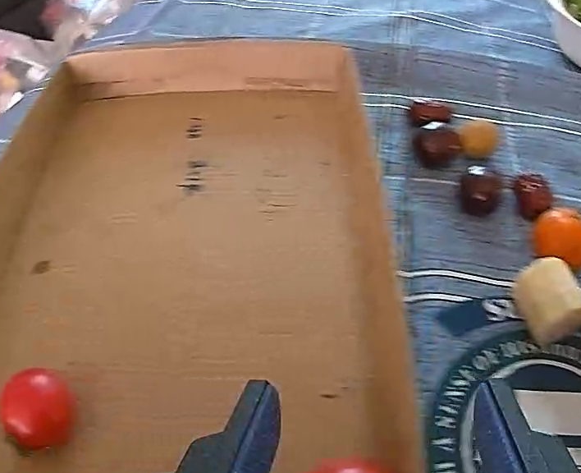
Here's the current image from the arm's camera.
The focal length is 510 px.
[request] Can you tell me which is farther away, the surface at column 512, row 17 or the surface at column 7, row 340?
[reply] Looks like the surface at column 512, row 17.
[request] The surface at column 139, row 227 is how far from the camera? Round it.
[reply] Roughly 26 centimeters from the viewpoint.
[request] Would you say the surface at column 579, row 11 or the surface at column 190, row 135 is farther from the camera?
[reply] Probably the surface at column 579, row 11.
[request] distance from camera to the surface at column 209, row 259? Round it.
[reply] It's about 25 centimeters away.
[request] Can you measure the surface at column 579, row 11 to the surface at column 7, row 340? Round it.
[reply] Around 48 centimeters.
